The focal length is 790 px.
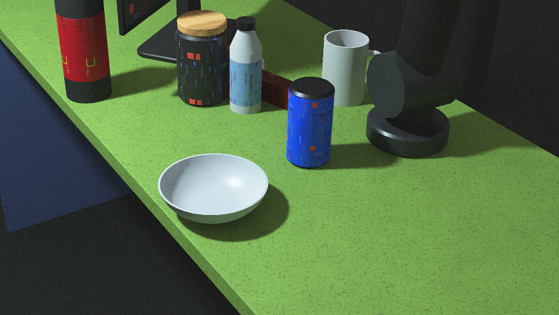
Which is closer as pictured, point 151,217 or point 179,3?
point 179,3

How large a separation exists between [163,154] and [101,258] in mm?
891

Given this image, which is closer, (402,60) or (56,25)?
(402,60)

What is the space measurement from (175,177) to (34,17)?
0.71 m

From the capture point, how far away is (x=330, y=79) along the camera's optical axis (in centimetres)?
131.2

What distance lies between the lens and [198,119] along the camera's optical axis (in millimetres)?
1280

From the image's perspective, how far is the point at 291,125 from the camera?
1.14 metres

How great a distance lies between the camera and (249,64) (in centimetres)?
125.1

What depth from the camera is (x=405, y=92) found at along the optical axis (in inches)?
44.63

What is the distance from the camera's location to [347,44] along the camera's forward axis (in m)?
1.35

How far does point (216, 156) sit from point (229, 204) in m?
0.08

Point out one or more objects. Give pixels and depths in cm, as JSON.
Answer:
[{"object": "can", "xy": [309, 122], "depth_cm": 111.9}, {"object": "mug", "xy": [346, 65], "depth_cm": 128.9}, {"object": "bottle", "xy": [245, 68], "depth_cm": 125.5}, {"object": "bowl", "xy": [213, 187], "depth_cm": 110.9}]

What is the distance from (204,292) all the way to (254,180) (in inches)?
34.18

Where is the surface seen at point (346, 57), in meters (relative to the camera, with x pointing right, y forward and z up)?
(0.109, 1.281, 0.162)

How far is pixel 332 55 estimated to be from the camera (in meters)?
1.29

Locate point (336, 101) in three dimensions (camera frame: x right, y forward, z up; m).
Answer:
(0.096, 1.327, 0.094)

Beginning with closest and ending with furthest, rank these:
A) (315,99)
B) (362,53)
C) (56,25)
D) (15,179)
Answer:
(315,99)
(362,53)
(56,25)
(15,179)

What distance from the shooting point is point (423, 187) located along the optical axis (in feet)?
3.72
